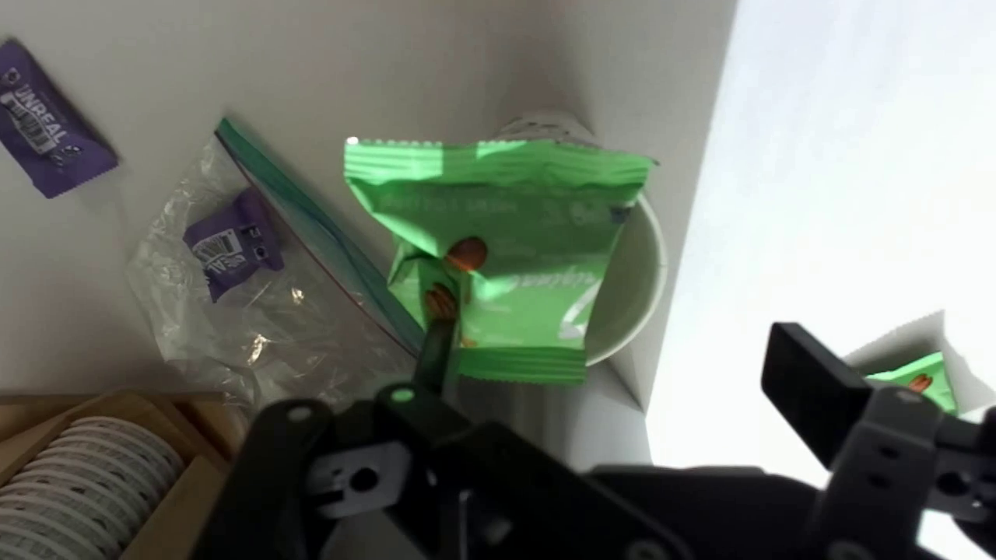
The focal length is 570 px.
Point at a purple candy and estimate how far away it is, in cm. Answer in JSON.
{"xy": [229, 239], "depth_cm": 31.5}
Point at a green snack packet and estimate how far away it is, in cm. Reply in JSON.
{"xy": [921, 376], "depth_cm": 33.4}
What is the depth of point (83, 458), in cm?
34.2
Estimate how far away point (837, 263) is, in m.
0.315
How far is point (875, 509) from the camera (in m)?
0.077
